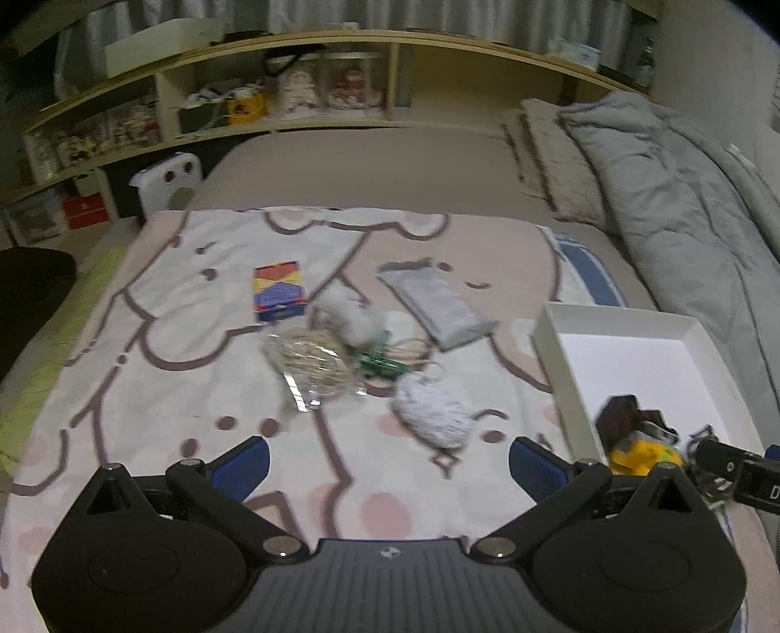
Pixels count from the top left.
Q1. Depth to the colourful card box seen at (279, 290), please. Report lengths in inches.
A1. 16.6 inches

Q2. Longest side of the white yarn ball seen at (432, 414) — how long (inches)?
A2. 3.3 inches

Q3. Verify: width of the white yarn ball seen at (432, 414) > 1 inch? True or false?
A3. True

Q4. Would you say the grey pouch seen at (433, 302) or the white yarn ball seen at (432, 414) is farther from the camera?
A4. The grey pouch

Q5. Tell me how far into the scene the patterned blanket seen at (146, 369) sits, measured from the camera. Report lengths in inches.
A5. 13.3 inches

